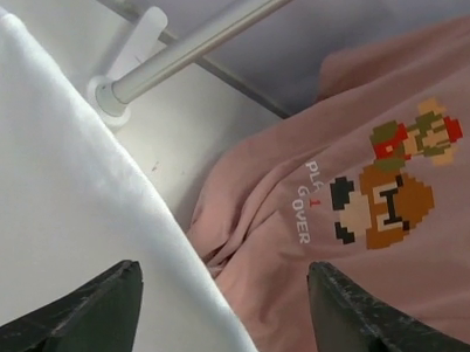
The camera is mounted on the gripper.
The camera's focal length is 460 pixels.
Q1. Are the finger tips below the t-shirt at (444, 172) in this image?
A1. yes

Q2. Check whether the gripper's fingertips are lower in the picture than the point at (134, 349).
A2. no

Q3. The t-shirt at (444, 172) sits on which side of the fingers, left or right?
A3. right

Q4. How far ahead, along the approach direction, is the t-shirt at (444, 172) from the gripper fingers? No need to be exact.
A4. around 26 centimeters

